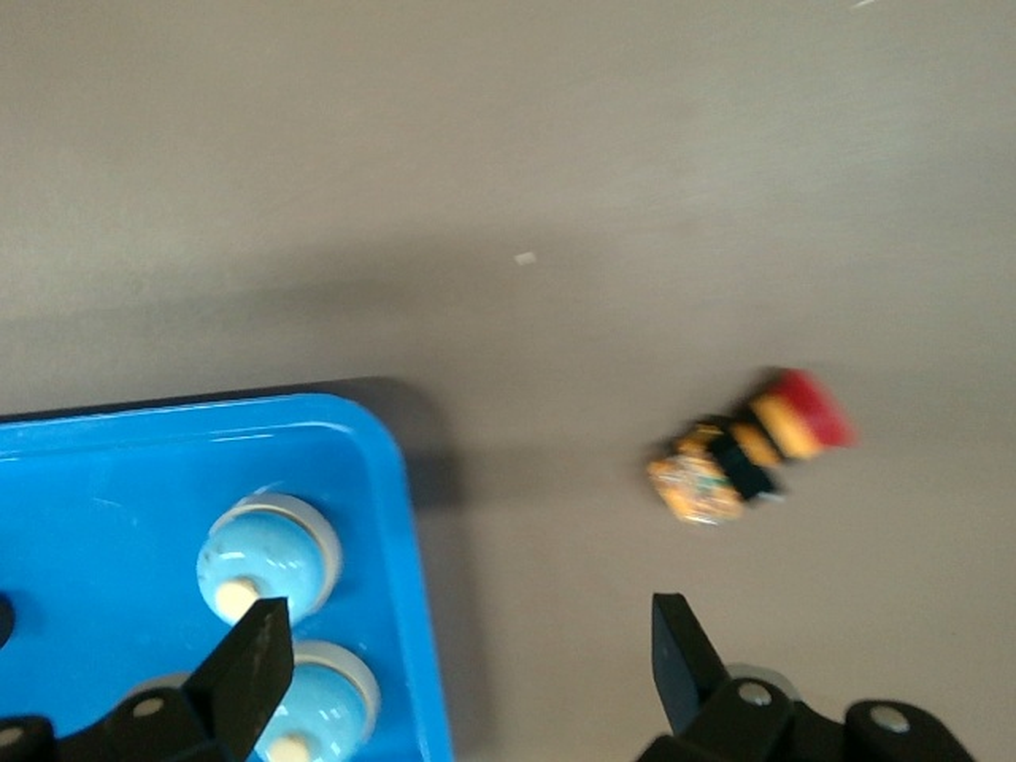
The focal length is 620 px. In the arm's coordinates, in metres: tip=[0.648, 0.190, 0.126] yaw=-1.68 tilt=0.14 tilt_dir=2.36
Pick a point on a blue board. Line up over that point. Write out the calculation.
Blue board: at (111, 499)
Spot straight below the gripper: (510, 447)
Error right in the picture: about -0.202 m
Error up in the picture: about -0.030 m
Picture right, in the arm's axes = (cos(yaw), sin(yaw)) = (cos(-1.68), sin(-1.68)) = (-0.109, -0.994)
Picture up, in the arm's axes = (-sin(yaw), cos(yaw)) = (0.994, -0.109)
Move = error right * picture right + error up * picture up = -0.202 * (-0.109, -0.994) + (-0.030) * (0.994, -0.109) = (-0.008, 0.204) m
Goal = tip + move = (0.648, 0.190) + (-0.008, 0.204) = (0.640, 0.394) m
Length of the move = sqrt((-0.008)^2 + 0.204^2) = 0.204 m
Already lined up (within 0.02 m)? 0.204 >= 0.02, so no
